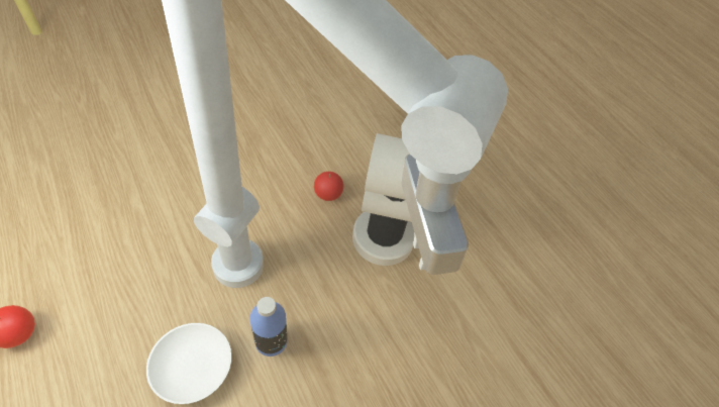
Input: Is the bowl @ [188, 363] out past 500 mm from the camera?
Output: yes
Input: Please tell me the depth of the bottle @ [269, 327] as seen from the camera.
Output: approximately 819 mm
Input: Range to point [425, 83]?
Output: approximately 428 mm
